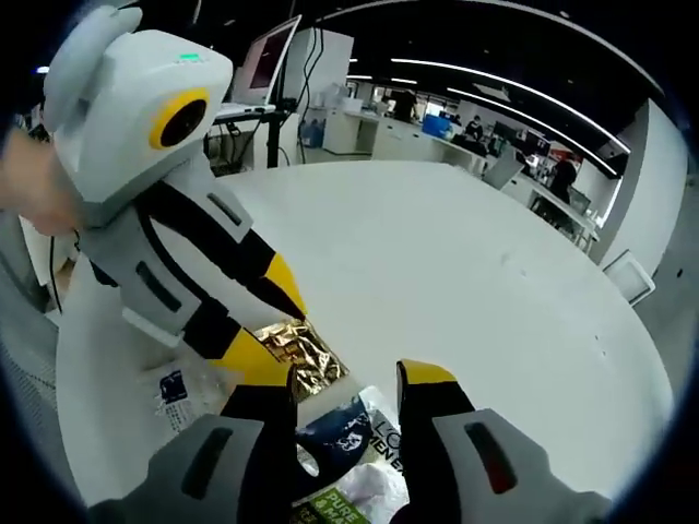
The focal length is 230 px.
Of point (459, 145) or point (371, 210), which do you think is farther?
point (459, 145)

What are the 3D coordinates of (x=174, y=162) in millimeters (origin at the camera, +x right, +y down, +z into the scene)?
(-79, -46, 77)

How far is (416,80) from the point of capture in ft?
12.952

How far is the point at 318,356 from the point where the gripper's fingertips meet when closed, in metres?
0.046

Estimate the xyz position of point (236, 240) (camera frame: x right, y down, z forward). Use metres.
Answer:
(-0.062, -0.013, 0.120)

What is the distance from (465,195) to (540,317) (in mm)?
406

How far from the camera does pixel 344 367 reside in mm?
154

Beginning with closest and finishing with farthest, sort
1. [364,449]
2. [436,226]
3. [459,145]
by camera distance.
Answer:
1. [364,449]
2. [436,226]
3. [459,145]

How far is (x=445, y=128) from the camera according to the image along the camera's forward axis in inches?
79.54

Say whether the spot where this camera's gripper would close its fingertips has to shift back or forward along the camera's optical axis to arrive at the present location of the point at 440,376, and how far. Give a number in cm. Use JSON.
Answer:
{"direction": "back", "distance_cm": 4.9}

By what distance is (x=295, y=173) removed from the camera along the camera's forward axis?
445 mm

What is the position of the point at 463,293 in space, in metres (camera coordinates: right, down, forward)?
(0.133, 0.034, 0.238)

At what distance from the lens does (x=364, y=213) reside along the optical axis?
34.4 cm

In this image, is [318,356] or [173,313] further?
[318,356]

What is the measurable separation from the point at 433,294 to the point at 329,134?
3655 mm

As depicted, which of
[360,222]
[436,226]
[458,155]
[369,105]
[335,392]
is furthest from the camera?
[369,105]

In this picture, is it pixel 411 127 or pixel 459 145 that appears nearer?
pixel 459 145

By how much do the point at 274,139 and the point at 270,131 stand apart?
0.029 m

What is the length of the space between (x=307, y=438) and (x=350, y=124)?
3.680 meters

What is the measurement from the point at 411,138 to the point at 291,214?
2.454m

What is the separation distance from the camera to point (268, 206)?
0.317 m

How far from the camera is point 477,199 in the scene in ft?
1.787

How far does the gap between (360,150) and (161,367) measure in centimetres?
378.9

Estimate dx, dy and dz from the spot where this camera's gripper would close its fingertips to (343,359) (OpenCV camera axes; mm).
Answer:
(-13, 16, 32)

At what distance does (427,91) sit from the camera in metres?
4.034

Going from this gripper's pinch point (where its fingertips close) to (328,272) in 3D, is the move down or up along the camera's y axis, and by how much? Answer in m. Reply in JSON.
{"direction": "up", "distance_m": 0.046}

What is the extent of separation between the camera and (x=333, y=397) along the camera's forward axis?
13.6 cm
